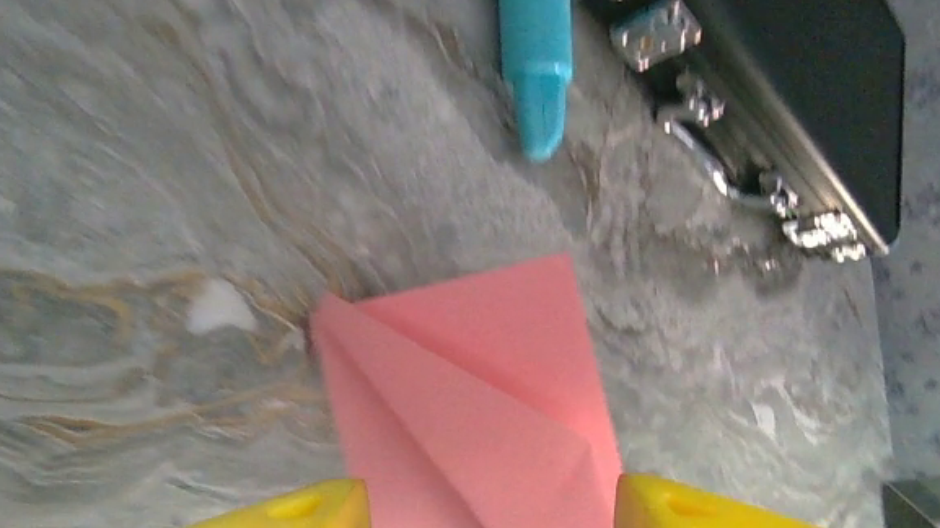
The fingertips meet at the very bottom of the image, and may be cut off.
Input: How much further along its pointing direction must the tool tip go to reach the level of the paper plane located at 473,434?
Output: 10.1 centimetres
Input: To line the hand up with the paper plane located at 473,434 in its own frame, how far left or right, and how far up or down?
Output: left by 0.5 centimetres, down by 7.0 centimetres
